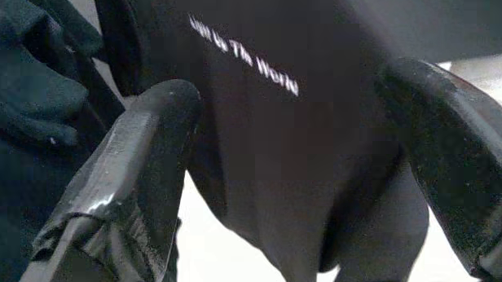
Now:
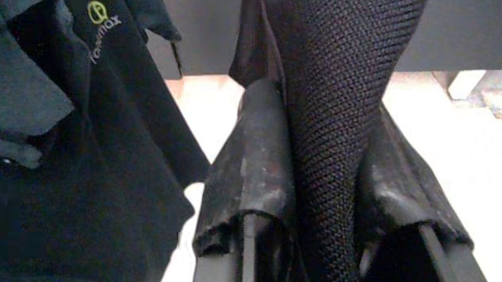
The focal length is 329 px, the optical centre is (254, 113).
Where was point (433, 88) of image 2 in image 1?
hidden
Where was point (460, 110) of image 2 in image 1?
hidden
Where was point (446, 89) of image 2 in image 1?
hidden
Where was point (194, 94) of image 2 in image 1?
hidden
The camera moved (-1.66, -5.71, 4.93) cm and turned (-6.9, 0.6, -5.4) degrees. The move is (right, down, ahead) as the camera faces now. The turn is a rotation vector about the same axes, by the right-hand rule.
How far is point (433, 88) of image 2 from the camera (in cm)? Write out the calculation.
Match in image 1: hidden, so can't triangulate
Depth by eye ≈ 101.7 cm
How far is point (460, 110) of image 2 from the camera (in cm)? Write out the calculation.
Match in image 1: hidden, so can't triangulate
Depth by eye ≈ 96.3 cm
